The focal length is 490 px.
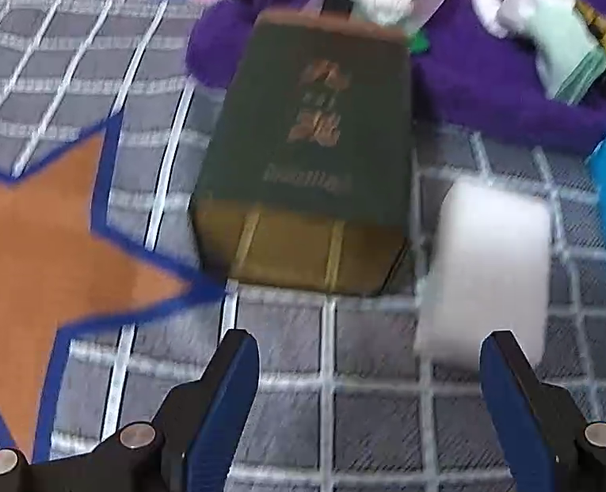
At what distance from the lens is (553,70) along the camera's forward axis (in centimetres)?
26.6

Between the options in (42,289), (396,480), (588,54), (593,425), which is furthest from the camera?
(588,54)

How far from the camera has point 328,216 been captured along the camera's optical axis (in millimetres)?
164

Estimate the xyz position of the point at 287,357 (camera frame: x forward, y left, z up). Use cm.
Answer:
(20.0, 0.7, -4.7)

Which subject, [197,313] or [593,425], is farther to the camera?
[197,313]

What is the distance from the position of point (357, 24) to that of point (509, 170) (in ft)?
0.404

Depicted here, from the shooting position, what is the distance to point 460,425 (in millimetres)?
191

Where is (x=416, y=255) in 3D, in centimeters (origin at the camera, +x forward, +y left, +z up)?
(22.9, -5.4, -0.5)

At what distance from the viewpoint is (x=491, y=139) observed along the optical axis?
0.900 feet

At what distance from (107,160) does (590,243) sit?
0.891ft

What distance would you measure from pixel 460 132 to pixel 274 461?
21.0cm

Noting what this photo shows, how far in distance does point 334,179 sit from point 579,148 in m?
0.191

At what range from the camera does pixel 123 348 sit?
0.194 meters

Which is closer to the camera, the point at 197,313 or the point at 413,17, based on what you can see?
the point at 197,313

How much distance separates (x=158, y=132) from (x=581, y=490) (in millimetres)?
246

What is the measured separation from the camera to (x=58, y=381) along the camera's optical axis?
18.2 cm

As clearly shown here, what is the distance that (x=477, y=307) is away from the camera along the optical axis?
7.29 inches

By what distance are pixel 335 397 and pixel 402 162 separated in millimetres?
98

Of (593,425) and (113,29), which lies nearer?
(593,425)

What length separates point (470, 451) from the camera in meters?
0.185

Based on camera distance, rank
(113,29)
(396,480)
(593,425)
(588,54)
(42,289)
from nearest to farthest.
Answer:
(593,425)
(396,480)
(42,289)
(588,54)
(113,29)

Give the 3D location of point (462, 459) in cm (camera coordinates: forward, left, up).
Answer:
(18.3, -6.4, -9.1)

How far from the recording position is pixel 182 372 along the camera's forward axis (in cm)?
19.3
